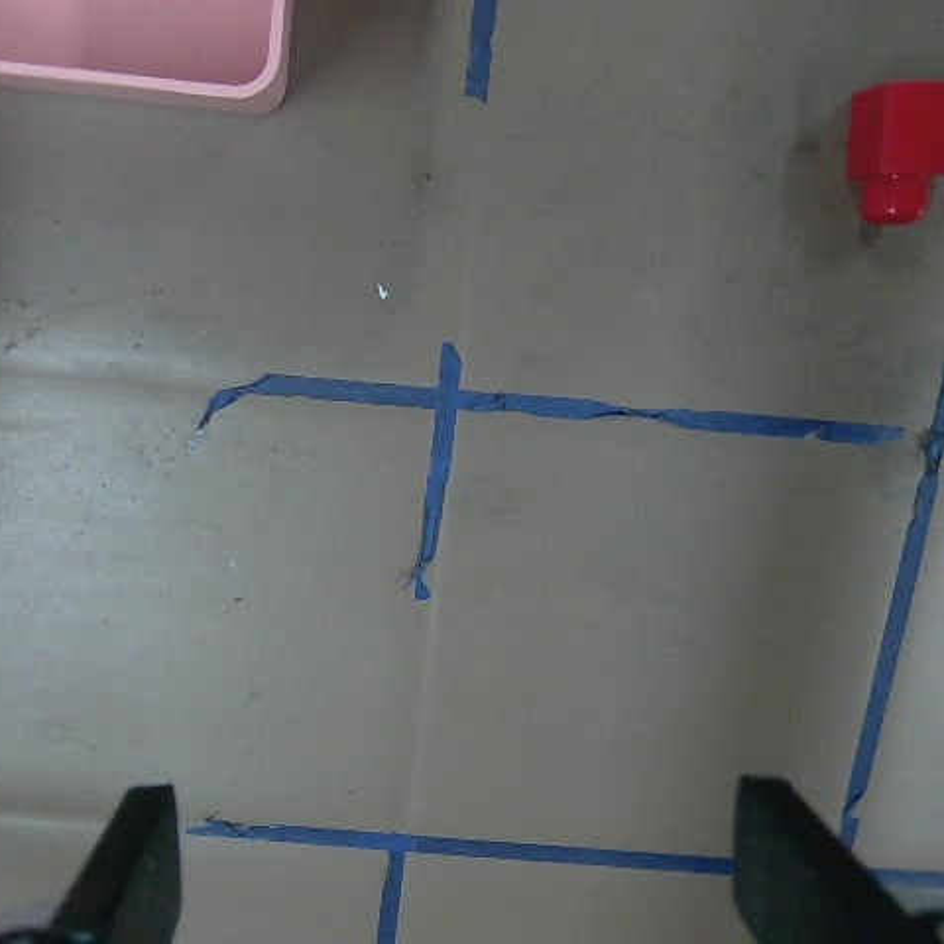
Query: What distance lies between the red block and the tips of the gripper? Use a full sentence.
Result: The red block is located 14.1 inches from the end effector's fingertips.
